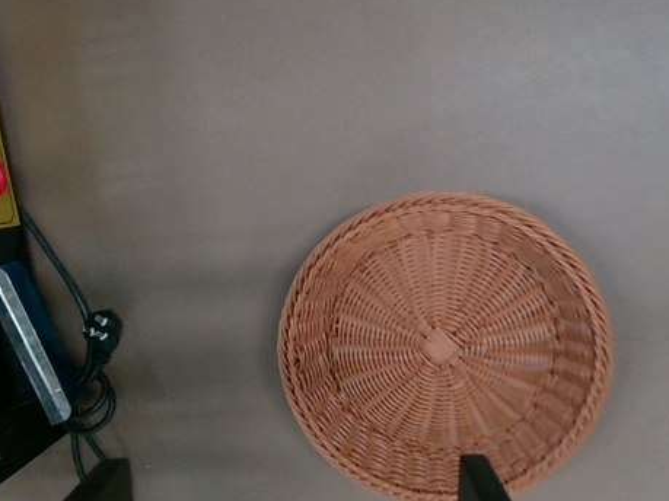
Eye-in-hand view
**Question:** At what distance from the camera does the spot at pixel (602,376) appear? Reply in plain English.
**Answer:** In camera coordinates, the spot at pixel (602,376) has a depth of 47.0 centimetres.

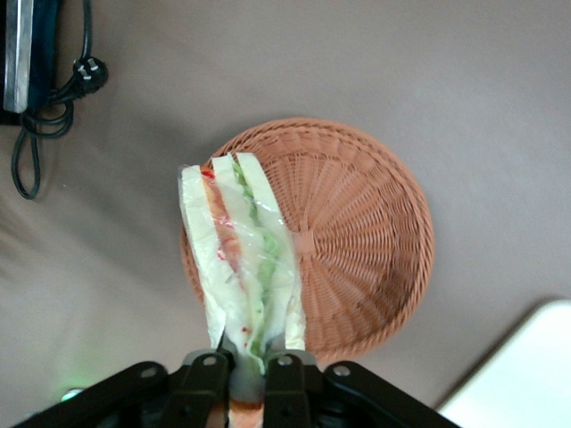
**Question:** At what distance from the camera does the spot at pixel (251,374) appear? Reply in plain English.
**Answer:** In camera coordinates, the spot at pixel (251,374) has a depth of 12.3 centimetres.

